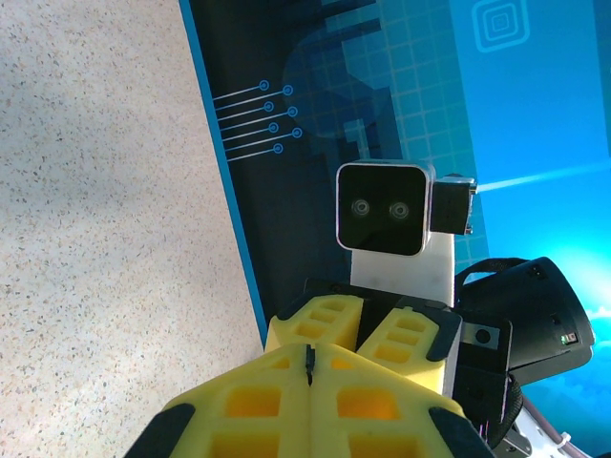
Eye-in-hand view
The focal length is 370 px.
Tell me which of the key at (307, 361) and point (336, 331) sits nearer to the lens. The key at (307, 361).
For this image, determine the depth of point (14, 185). Give it in centimetres. 25.7 centimetres.
What depth does the camera see point (506, 116) at, in centimetres? 58.1 centimetres.
